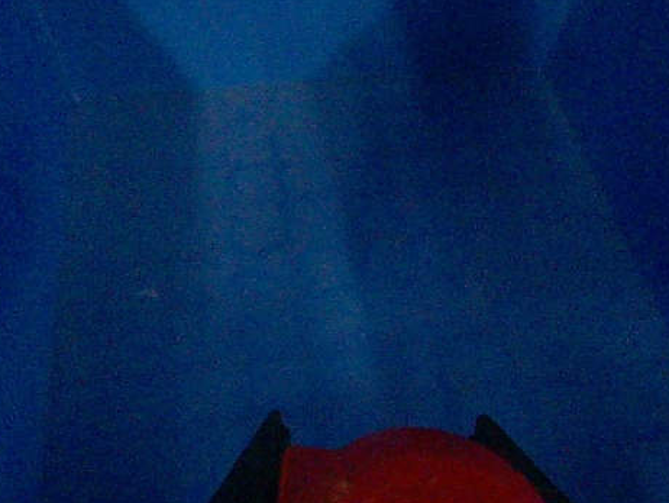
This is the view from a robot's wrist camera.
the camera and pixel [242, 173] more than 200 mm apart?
Yes
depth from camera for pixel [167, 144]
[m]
0.345 m
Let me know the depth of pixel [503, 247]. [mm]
324 mm
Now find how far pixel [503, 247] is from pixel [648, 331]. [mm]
85 mm
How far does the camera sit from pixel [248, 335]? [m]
0.283 m
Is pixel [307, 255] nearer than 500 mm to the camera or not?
Yes
